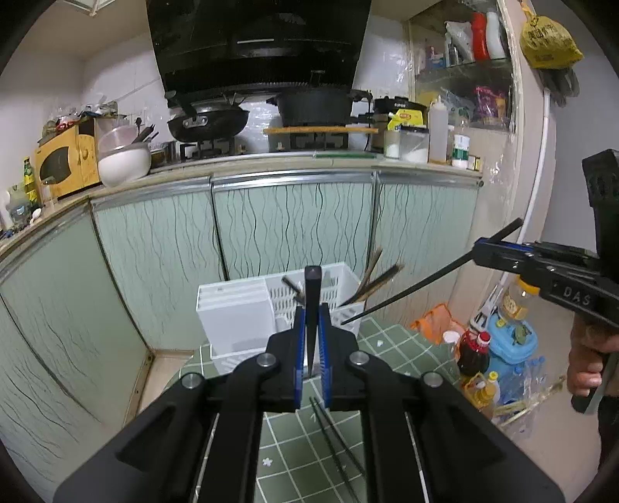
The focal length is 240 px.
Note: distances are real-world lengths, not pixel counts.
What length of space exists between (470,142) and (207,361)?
106.1cm

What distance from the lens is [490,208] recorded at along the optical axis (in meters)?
0.65

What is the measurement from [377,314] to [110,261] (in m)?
0.99

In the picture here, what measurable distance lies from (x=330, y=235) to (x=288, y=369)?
24.79 inches

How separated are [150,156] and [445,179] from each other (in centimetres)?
95.1

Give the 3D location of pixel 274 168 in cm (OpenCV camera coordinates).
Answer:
(-8.9, -22.7, 58.3)

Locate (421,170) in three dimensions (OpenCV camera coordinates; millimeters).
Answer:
(335, -256, 623)

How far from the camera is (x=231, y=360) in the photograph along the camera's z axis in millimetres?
319

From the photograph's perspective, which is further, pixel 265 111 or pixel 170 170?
pixel 265 111

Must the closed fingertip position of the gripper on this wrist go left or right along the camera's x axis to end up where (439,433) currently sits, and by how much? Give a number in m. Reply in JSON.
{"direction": "right", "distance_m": 0.034}

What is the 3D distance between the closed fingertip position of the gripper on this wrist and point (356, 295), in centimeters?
22.2

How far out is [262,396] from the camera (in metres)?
0.06

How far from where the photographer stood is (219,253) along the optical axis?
2.183 feet

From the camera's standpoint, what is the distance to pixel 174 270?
2.187 feet

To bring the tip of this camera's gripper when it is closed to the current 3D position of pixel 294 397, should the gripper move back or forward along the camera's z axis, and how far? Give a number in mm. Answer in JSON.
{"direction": "back", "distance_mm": 67}

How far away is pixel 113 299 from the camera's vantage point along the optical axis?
631mm

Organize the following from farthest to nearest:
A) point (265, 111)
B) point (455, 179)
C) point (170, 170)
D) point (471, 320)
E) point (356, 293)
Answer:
1. point (265, 111)
2. point (471, 320)
3. point (455, 179)
4. point (170, 170)
5. point (356, 293)

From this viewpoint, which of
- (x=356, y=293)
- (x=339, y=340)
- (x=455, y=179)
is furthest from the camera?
(x=455, y=179)

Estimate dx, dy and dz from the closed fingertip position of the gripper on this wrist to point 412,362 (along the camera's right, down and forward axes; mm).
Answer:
(209, 178, 282)

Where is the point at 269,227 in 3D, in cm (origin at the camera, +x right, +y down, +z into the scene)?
(-10.9, -8.1, 65.4)

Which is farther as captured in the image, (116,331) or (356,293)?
(116,331)

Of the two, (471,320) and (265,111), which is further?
(265,111)

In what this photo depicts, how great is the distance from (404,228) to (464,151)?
0.38 metres

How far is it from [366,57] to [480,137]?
0.73m

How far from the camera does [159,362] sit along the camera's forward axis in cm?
84.1

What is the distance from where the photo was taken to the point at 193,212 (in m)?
0.60

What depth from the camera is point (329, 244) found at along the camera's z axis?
0.71m
